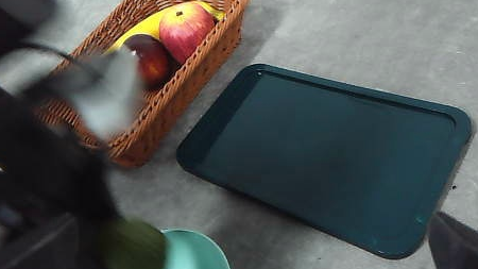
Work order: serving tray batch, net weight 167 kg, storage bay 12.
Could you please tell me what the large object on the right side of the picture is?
It is a dark, flat tray with rounded corners.
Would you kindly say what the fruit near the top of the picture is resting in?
In a brown woven basket.
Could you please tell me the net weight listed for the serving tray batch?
The listed net weight is 167 kg.
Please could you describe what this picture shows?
A wicker basket of fruit and a dark teal tray sit on a grey surface, with part of a light green round item at the bottom and blurry dark gripper parts at the edges.
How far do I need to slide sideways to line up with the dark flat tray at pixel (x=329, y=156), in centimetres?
Right by 7.4 centimetres
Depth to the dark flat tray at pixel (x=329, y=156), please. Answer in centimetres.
46.4 centimetres
